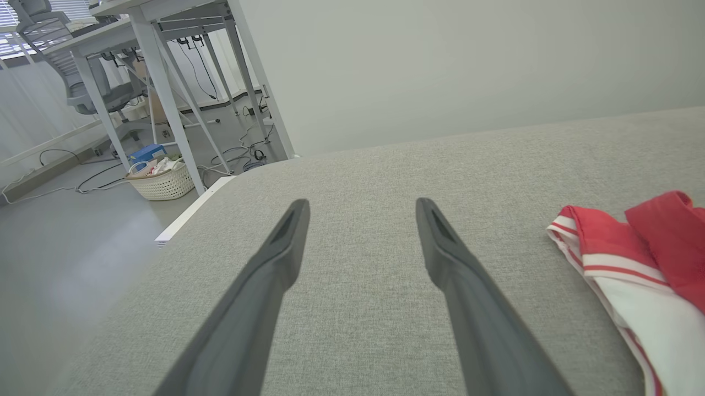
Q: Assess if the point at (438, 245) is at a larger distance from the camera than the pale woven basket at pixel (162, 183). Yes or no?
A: No.
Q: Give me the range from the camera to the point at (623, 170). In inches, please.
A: Approximately 11.1 inches.
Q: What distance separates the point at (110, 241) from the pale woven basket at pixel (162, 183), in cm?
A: Roughly 35.8 centimetres.
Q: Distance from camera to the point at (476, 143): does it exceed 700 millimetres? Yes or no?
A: No.
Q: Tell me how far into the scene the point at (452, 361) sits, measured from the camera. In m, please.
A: Estimated at 0.179 metres.
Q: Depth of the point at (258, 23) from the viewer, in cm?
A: It's 63.1 centimetres away.
